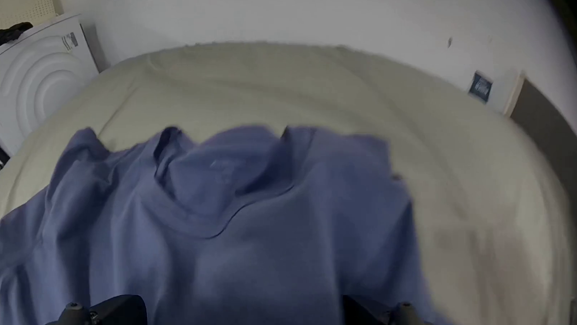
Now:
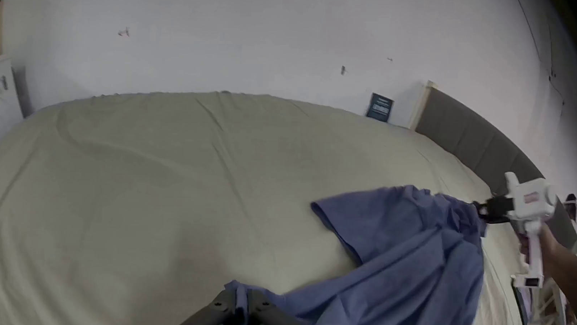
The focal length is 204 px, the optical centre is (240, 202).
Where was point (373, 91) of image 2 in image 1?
[476, 71]
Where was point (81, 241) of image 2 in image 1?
hidden
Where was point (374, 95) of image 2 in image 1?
[476, 75]
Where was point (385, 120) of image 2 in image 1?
[485, 102]
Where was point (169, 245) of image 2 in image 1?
[416, 216]
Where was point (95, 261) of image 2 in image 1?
hidden
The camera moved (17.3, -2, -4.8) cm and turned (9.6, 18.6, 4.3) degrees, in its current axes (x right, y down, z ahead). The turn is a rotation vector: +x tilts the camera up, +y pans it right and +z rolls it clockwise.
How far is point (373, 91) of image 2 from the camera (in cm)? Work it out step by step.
Match in image 1: (476, 71)
Lens distortion: too large to triangulate
Estimated depth ~ 82.6 cm
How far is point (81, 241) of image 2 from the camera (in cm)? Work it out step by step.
Match in image 1: hidden, so can't triangulate
Estimated depth ~ 19.2 cm
